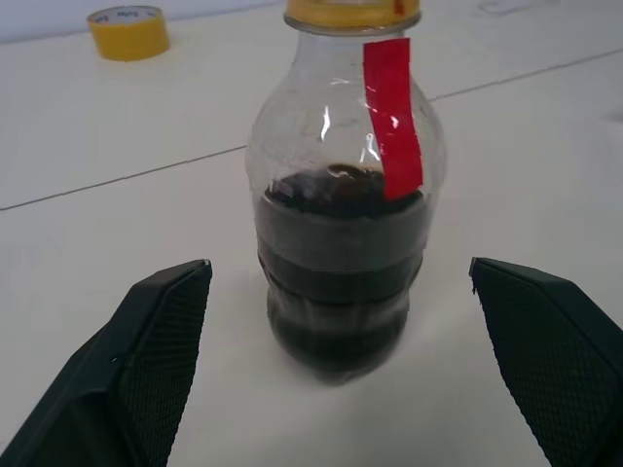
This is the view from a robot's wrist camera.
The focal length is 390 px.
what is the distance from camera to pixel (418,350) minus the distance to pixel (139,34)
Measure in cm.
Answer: About -26.8 centimetres.
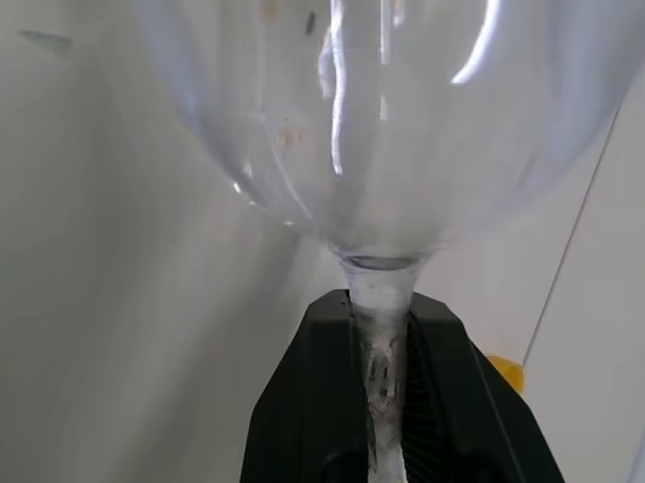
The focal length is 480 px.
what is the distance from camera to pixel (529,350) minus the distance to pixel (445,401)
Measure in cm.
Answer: About 16.0 centimetres.
